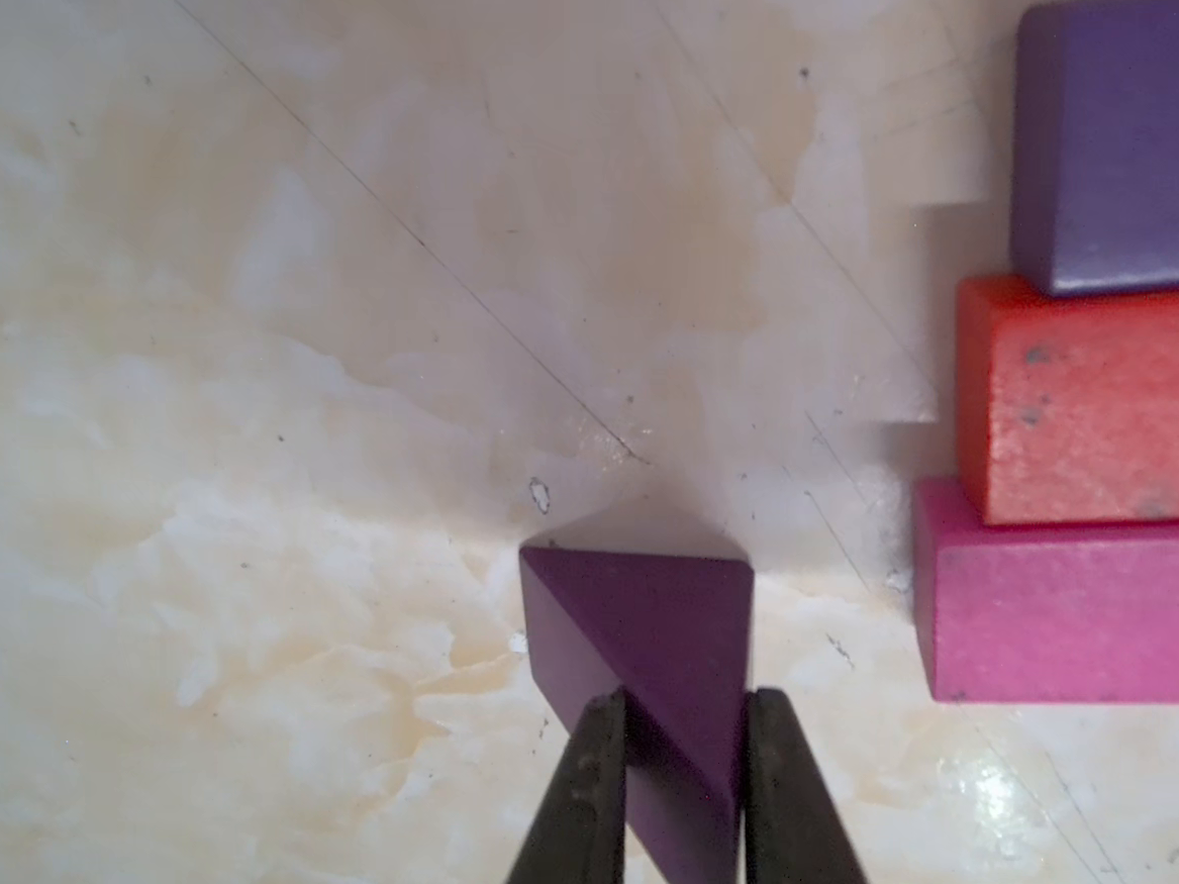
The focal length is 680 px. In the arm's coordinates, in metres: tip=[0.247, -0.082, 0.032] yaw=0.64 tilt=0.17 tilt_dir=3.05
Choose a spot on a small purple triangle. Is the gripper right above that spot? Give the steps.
Small purple triangle: pixel (644, 643)
Going straight down, the gripper lands at: (672, 735)
Gap right in the image: about -0.005 m
Gap up in the image: about 0.009 m
Image right, in the arm's axes = (cos(yaw), sin(yaw)) = (cos(0.64), sin(0.64)) = (0.802, 0.597)
Image up, in the arm's axes = (-sin(yaw), cos(yaw)) = (-0.597, 0.802)
Move = gap right * image right + gap up * image up = -0.005 * (0.802, 0.597) + 0.009 * (-0.597, 0.802) = (-0.009, 0.004) m
New position = tip + move = (0.247, -0.082) + (-0.009, 0.004) = (0.238, -0.078) m
Distance to move = sqrt((-0.009)^2 + 0.004^2) = 0.010 m
Lined up (within 0.02 m)? 0.010 < 0.02, so yes
